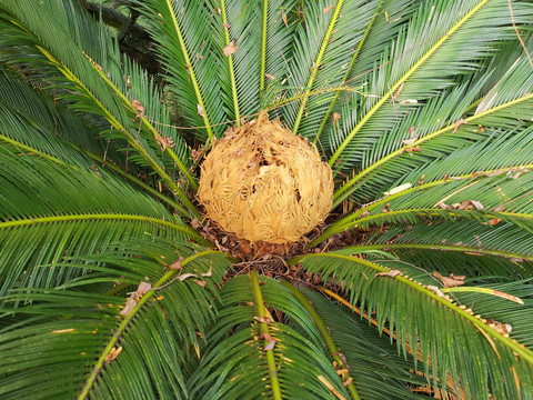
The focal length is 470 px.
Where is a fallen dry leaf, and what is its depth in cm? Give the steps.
Position in the image: (134, 298)
Opposite edges: (121, 315), (147, 282)
Span in pixels = √((147 − 121)² + (315 − 282)²) = 42 px
Physical span ≈ 7.4 cm
Depth = focal length × physical span ÷ span in pixels = 470 × 7.4 ÷ 42 = 82.8 cm
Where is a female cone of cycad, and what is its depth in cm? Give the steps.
Position in the image: (265, 183)
Opposite edges: (203, 162), (330, 205)
Span in pixels = √((330 − 203)² + (205 − 162)²) = 134 px
Physical span ≈ 33.3 cm
Depth = focal length × physical span ÷ span in pixels = 470 × 33.3 ÷ 134 = 116.8 cm
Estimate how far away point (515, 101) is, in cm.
126.7
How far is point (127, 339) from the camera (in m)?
0.786
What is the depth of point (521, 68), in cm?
125.8
